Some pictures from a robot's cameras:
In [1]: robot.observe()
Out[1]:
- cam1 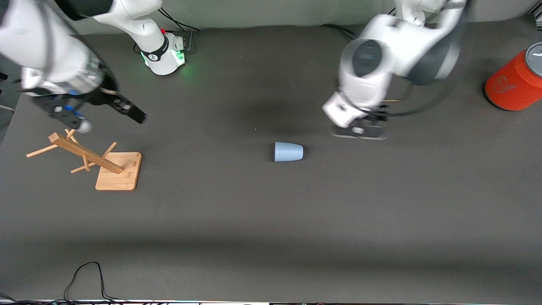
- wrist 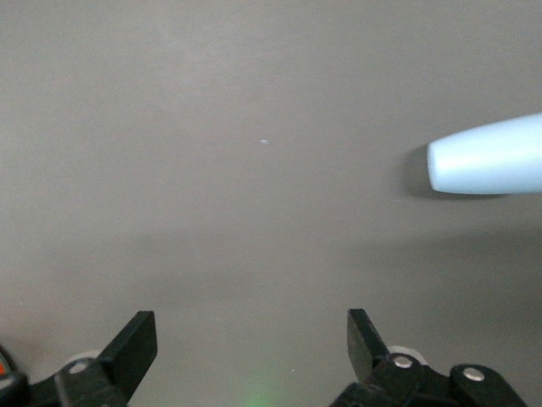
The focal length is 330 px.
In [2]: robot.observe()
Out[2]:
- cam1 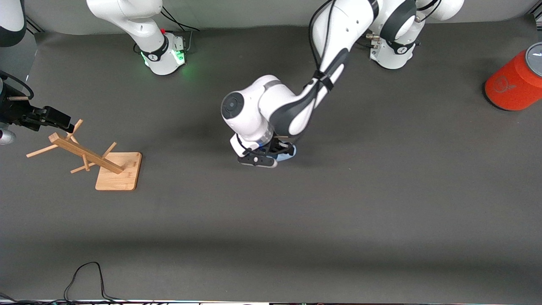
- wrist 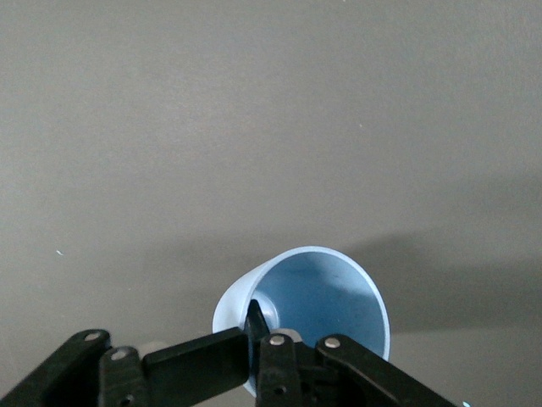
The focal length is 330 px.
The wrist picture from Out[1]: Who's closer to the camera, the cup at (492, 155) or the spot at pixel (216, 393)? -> The cup at (492, 155).
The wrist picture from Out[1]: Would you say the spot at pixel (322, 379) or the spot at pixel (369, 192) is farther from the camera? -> The spot at pixel (322, 379).
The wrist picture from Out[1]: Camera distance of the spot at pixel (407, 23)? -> Roughly 0.346m.
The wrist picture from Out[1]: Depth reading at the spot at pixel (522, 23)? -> Roughly 0.325m.
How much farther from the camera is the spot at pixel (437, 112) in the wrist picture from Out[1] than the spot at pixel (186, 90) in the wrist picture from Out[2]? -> 0.088m.
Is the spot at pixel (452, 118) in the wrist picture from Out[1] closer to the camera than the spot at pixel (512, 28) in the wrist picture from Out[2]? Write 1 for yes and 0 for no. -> 0
